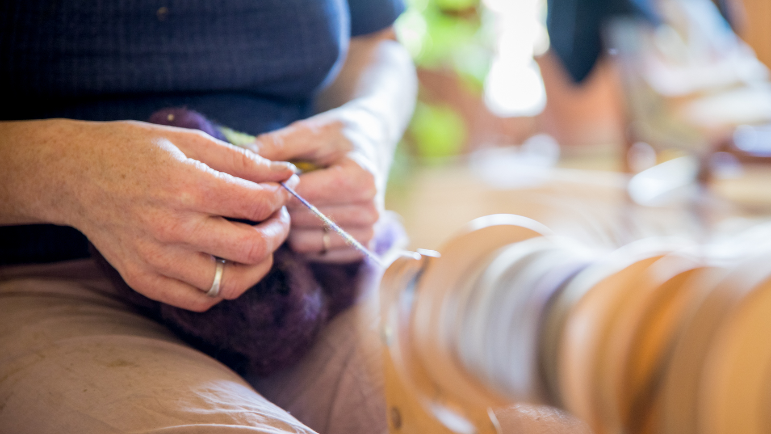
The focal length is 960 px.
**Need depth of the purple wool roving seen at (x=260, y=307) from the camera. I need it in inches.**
23.3 in

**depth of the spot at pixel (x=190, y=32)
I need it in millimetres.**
644 mm

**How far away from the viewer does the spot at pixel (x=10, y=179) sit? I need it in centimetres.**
57.2 cm

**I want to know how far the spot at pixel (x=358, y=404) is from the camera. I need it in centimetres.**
63.5 cm

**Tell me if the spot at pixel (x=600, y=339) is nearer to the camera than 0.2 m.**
no

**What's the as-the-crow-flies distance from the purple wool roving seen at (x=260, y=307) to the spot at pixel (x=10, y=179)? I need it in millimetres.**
166 mm

